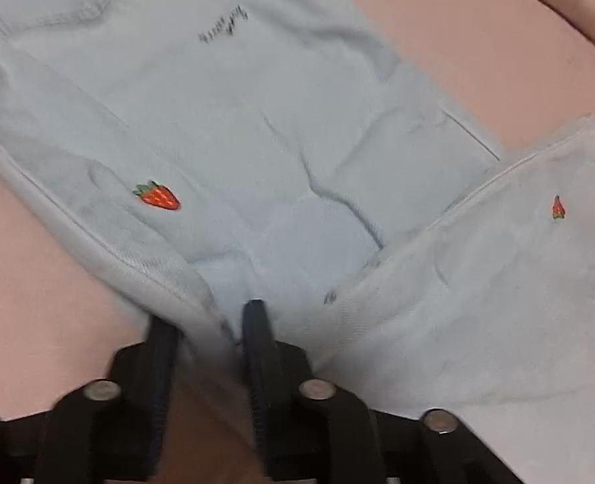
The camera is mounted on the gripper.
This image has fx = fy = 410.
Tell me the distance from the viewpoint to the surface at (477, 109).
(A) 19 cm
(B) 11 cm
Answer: A
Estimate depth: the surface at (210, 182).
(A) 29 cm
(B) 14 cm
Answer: B
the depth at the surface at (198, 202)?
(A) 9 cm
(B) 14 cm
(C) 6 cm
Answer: B
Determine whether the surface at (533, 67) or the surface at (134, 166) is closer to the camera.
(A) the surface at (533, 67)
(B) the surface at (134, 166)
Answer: B
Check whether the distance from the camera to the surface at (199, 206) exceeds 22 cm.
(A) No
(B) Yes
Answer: A
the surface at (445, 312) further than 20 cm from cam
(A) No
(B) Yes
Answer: A
